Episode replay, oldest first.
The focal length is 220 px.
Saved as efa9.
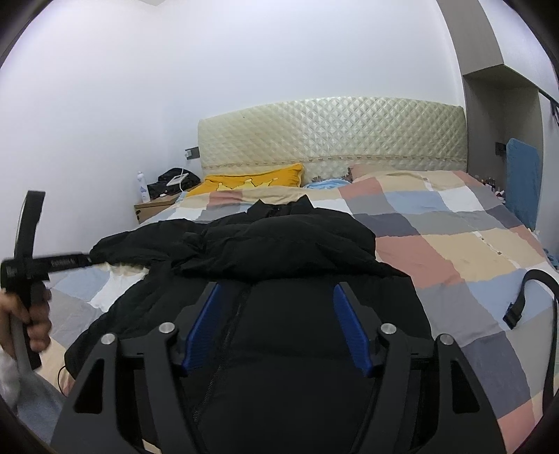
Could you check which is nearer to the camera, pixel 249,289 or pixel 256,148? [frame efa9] pixel 249,289
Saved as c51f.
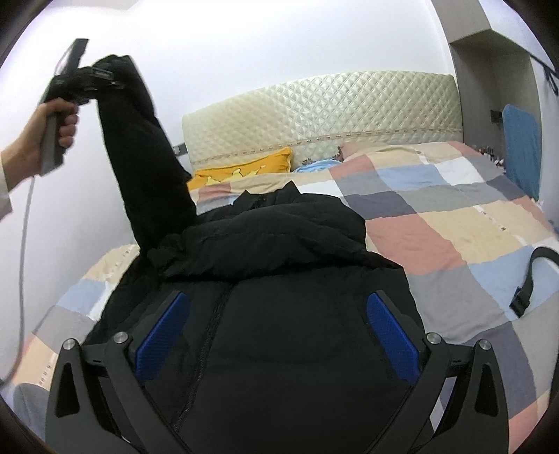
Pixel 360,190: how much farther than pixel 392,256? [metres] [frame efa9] 0.388
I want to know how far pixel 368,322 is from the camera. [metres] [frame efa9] 0.078
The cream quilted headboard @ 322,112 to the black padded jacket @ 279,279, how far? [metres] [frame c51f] 1.001
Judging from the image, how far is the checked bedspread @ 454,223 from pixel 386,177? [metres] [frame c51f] 0.339
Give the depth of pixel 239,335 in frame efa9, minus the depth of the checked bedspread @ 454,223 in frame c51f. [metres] -0.142
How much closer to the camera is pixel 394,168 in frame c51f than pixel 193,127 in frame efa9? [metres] 0.668
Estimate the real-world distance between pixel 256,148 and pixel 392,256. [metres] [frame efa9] 1.031
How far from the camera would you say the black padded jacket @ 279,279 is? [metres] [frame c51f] 0.342
